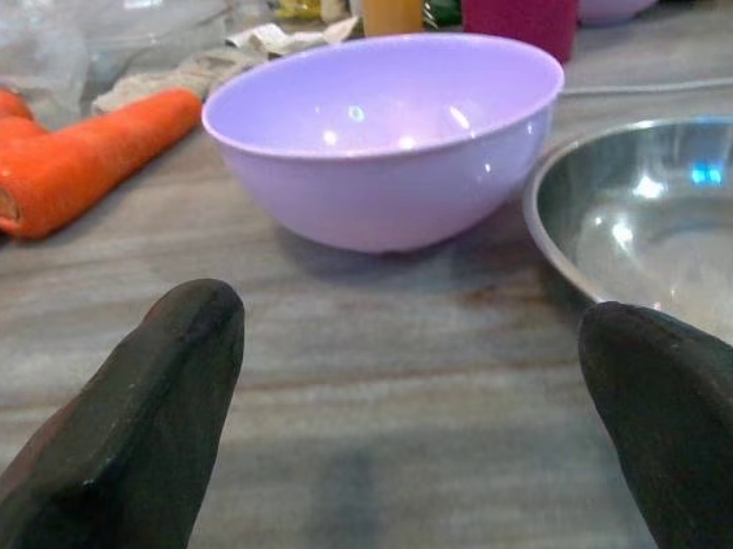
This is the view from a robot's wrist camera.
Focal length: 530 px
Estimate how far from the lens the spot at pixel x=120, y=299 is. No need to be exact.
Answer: roughly 22 centimeters
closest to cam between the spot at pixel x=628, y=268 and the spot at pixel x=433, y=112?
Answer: the spot at pixel x=628, y=268
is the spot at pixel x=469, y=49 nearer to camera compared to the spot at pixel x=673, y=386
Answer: no
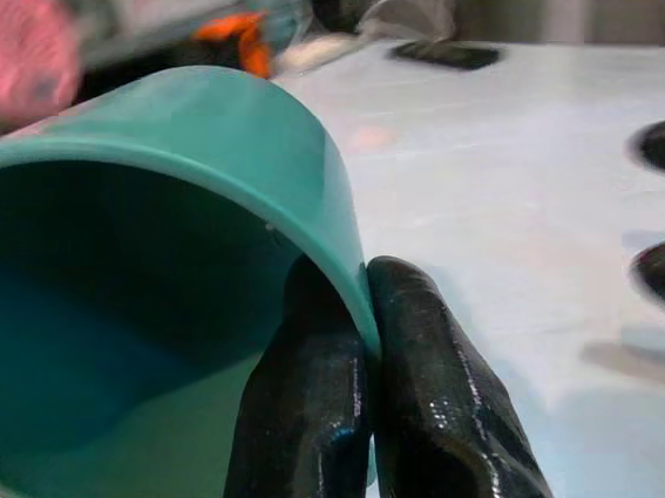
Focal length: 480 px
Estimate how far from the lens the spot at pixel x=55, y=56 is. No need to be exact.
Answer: roughly 51 centimeters
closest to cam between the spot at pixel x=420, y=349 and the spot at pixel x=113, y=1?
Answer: the spot at pixel x=420, y=349
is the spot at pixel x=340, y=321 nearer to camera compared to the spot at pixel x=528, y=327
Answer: yes
